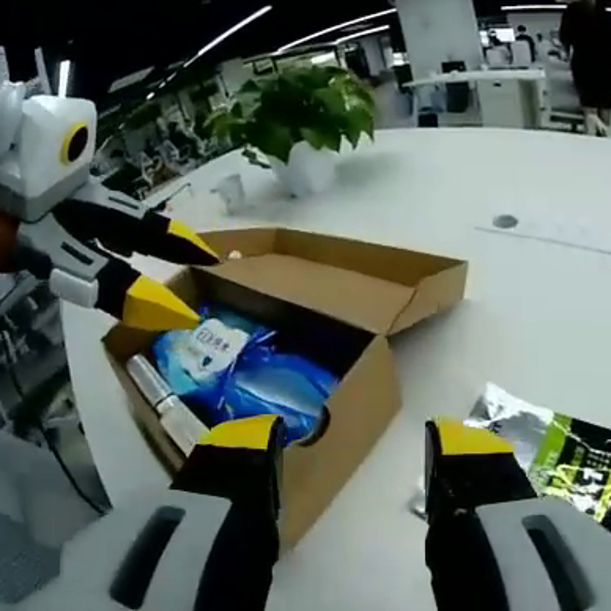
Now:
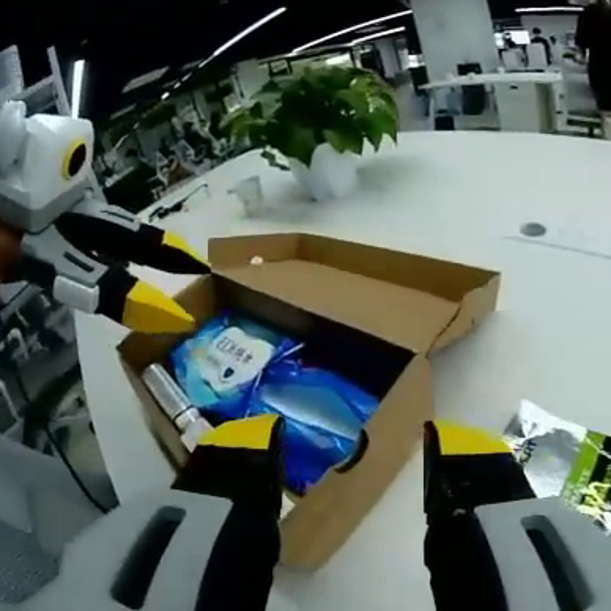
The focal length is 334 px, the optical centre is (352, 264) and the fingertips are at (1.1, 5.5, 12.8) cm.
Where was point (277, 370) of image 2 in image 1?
[250, 356]
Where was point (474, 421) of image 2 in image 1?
[447, 406]
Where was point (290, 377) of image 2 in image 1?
[262, 362]
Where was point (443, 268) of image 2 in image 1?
[411, 258]
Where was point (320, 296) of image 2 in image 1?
[294, 287]
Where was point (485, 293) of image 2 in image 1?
[449, 280]
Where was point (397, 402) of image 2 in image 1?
[359, 381]
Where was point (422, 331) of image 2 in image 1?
[383, 314]
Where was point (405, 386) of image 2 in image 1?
[366, 366]
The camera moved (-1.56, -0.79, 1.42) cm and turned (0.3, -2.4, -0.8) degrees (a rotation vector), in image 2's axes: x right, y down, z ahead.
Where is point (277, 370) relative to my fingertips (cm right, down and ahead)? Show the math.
Match in image 1: (250, 356)
Lens distortion: small
Without the rotation = (250, 356) rotated by (-0.3, 2.4, 0.8) degrees = (264, 355)
Disparity in y = 355 - 370 = -15 px
Pixels from centre = 355 - 264 = 91 px
Depth = (focal length * move down - pixels from centre * move ahead) / disparity = (334 * (-0.79) - 91 * 1.42) / (-15) = (-263.86 - 129.22) / (-15) = -393.08 / (-15) = 26.2 cm
Right of the camera ~ -6.2 cm
Down from the camera ~ 8.8 cm
From the fingertips = (right, down, depth) - fingertips = (-6.2, 8.8, 26.2) - (1.1, 5.5, 12.8) = (-7.3, 3.3, 13.4) cm
If I closed now, would that point be between the fingertips? no
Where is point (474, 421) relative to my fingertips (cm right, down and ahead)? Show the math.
Match in image 1: (447, 406)
Lens distortion: too large to triangulate
Depth ~ 23.4 cm
Right of the camera ~ 9.8 cm
Down from the camera ~ 12.6 cm
From the fingertips = (right, down, depth) - fingertips = (9.8, 12.6, 23.4) - (1.1, 5.5, 12.8) = (8.7, 7.1, 10.6) cm
If I closed now, would that point be between the fingertips? no
